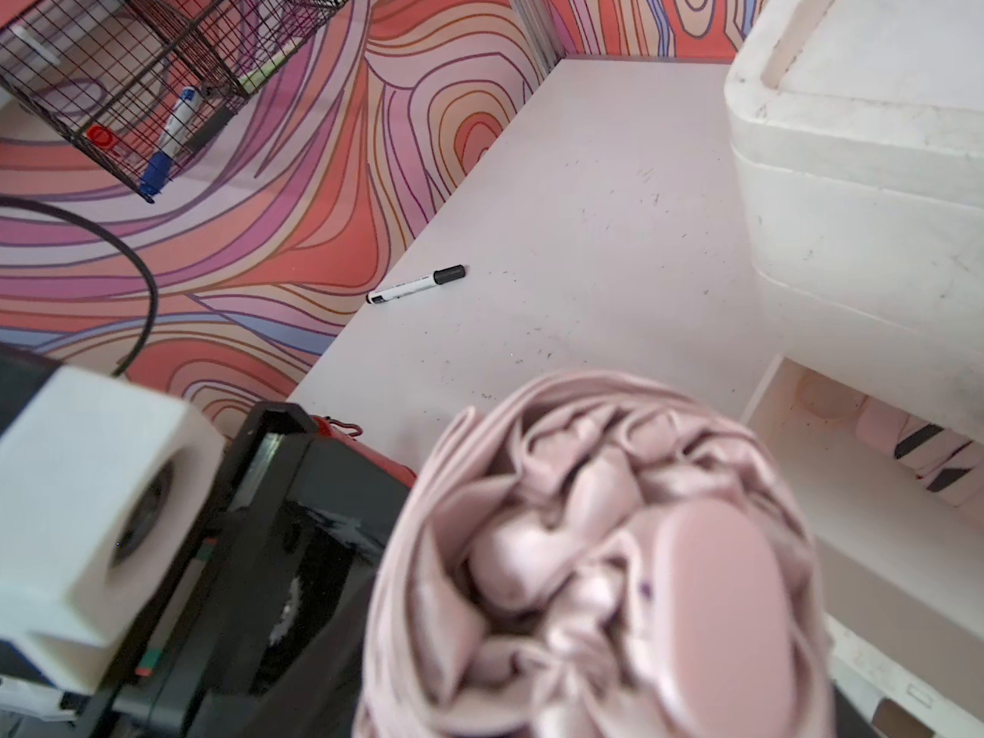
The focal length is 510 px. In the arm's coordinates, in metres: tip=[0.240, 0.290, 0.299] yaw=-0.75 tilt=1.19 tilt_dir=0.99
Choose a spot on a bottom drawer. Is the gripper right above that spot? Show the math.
Bottom drawer: pixel (956, 562)
Spot straight below the gripper: (744, 709)
Offset right in the image: about 0.133 m
Offset up in the image: about 0.063 m
Image right, in the arm's axes = (cos(yaw), sin(yaw)) = (cos(-0.75), sin(-0.75)) = (0.732, -0.682)
Image up, in the arm's axes = (-sin(yaw), cos(yaw)) = (0.682, 0.732)
Move = offset right * image right + offset up * image up = 0.133 * (0.732, -0.682) + 0.063 * (0.682, 0.732) = (0.140, -0.045) m
Target = tip + move = (0.240, 0.290) + (0.140, -0.045) = (0.380, 0.245) m
Length of the move = sqrt(0.140^2 + (-0.045)^2) = 0.147 m
Lined up (within 0.02 m)? 0.147 >= 0.02, so no
